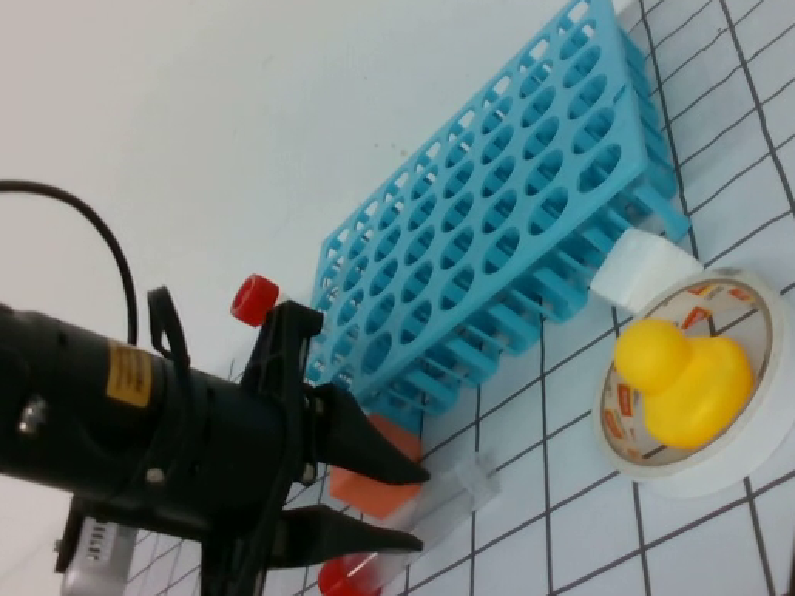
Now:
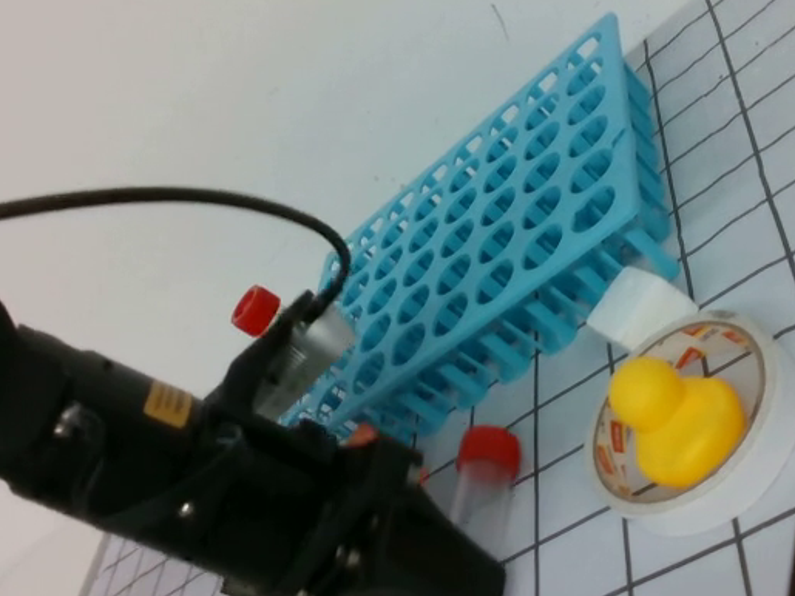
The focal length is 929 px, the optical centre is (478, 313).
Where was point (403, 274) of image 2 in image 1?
[404, 253]
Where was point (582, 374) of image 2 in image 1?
[588, 338]
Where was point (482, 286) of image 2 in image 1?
[488, 256]
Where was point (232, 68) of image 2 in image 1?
[223, 45]
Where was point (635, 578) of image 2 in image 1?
[647, 541]
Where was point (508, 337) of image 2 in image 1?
[517, 306]
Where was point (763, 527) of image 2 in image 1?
[775, 485]
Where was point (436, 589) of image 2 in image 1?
moved
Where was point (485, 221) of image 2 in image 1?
[485, 192]
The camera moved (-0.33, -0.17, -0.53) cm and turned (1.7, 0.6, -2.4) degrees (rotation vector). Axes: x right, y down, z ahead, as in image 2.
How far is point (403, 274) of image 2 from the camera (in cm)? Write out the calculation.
Match in image 1: (404, 253)
Lens distortion: small
Without the rotation = (404, 253) rotated by (-1.7, -0.6, 2.4) degrees = (396, 277)
Shift in x = 396 - 403 = -7 px, too small to triangulate
Depth: about 53.5 cm
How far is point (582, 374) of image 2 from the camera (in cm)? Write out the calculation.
Match in image 1: (588, 338)
Lens distortion: small
Without the rotation = (588, 338) rotated by (-1.7, -0.6, 2.4) degrees = (577, 370)
Shift in x = 577 - 582 = -5 px, too small to triangulate
Depth: about 43.8 cm
